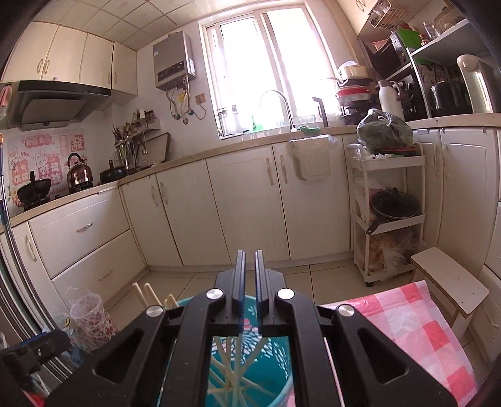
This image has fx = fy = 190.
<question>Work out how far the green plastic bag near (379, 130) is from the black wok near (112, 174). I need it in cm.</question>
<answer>175</answer>
